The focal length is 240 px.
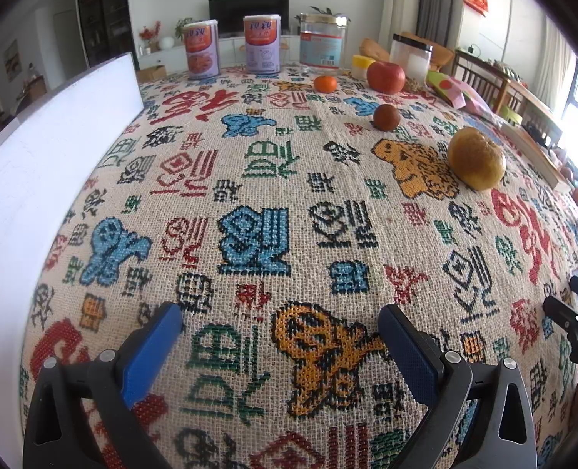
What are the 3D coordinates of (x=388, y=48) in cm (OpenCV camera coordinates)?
(110.5, -201.8, 181.7)

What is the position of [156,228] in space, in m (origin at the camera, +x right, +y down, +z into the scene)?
(-0.089, -0.004, 0.143)

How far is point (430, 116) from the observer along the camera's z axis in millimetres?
301

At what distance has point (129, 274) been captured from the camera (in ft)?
0.396

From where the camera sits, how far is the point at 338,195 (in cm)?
16.6

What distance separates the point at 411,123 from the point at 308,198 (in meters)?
0.218

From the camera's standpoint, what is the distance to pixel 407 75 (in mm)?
359

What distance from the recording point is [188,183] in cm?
17.1

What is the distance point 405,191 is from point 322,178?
69mm

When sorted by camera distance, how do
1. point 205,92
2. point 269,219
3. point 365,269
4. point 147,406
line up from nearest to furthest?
point 147,406
point 365,269
point 269,219
point 205,92

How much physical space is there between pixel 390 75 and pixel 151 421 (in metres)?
0.481

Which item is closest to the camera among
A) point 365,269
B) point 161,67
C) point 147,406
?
point 147,406

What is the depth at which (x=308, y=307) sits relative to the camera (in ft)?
0.382

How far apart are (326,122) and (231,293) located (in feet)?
0.673

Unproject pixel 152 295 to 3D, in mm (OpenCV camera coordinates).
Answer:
(-76, 34, 114)

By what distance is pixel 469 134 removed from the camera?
0.541ft

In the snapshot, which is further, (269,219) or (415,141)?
(415,141)

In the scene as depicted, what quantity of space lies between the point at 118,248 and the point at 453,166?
301 millimetres

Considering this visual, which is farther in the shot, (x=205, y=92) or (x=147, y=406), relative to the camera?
(x=205, y=92)

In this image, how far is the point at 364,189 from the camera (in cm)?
17.2

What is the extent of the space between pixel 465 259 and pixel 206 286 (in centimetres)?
17.3

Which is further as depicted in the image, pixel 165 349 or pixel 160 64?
pixel 160 64

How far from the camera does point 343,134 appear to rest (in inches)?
8.79
